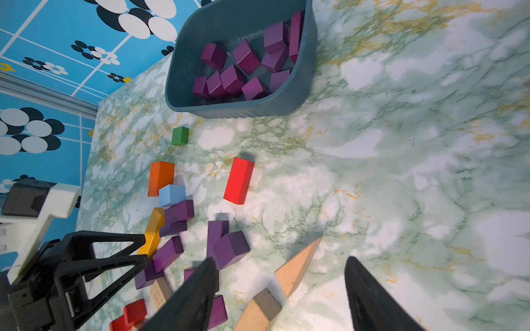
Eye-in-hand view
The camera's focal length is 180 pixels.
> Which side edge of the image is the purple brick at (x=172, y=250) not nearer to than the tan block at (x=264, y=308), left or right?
Right.
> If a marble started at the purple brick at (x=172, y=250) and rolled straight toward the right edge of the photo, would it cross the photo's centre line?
Yes.
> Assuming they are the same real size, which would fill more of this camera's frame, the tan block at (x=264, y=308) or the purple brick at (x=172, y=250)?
The tan block.
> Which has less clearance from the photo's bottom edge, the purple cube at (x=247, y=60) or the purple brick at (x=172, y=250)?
The purple brick.
